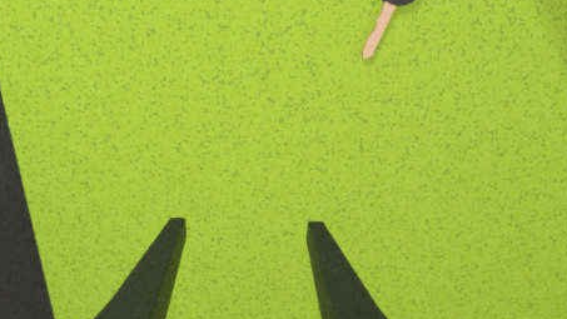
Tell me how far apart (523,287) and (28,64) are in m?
0.372

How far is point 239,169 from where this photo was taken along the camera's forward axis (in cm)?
22.4

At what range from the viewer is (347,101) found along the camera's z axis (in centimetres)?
21.6

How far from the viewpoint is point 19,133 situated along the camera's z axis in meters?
0.197

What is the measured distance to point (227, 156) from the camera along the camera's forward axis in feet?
0.720

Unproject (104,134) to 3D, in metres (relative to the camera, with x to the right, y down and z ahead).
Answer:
(-0.111, -0.015, 0.204)

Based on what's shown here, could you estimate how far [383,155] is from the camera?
23.3 centimetres

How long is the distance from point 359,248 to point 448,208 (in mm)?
66

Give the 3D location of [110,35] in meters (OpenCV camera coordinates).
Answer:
(-0.098, -0.070, 0.184)

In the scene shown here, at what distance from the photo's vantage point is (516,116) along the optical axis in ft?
0.767

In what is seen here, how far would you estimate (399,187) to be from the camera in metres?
0.243

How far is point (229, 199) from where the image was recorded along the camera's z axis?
0.757 feet

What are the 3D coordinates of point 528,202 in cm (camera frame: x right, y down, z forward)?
(16.6, 2.8, 25.9)

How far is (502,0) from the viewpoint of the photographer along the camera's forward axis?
0.673ft
